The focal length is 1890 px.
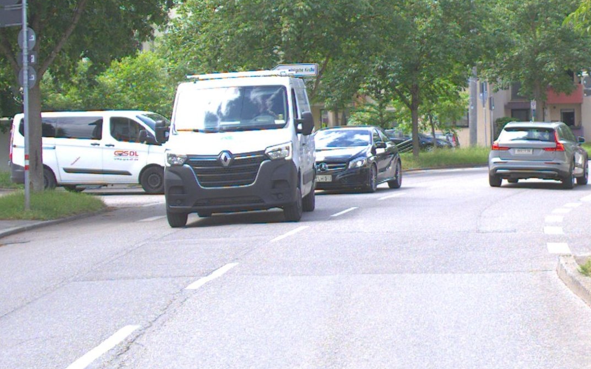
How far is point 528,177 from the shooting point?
134 feet

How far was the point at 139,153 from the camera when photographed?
44.6m

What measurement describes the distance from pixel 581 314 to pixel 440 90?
56933mm

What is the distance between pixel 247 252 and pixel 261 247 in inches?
31.5

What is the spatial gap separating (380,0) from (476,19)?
13957mm

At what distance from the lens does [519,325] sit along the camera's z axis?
14021mm

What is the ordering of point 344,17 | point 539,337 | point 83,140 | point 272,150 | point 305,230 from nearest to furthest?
point 539,337, point 305,230, point 272,150, point 83,140, point 344,17

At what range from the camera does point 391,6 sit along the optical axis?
187 ft

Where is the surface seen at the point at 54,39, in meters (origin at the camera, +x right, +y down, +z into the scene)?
(-4.64, -2.78, 36.60)

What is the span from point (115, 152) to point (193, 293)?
2811 cm

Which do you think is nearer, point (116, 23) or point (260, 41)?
point (116, 23)

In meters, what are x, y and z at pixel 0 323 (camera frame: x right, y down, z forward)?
(-2.34, 1.10, 15.20)

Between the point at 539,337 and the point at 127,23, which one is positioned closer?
the point at 539,337

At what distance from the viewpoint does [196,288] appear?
1749cm

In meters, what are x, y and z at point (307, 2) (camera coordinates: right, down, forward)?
(0.33, -5.09, 53.11)

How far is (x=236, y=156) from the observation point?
28.1 meters

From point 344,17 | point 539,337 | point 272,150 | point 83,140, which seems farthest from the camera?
point 344,17

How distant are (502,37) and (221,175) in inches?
1582

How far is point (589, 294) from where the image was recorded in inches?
635

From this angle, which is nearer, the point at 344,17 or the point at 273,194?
the point at 273,194

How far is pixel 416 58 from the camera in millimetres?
57677

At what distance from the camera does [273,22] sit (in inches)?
2129

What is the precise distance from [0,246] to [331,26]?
2919 centimetres
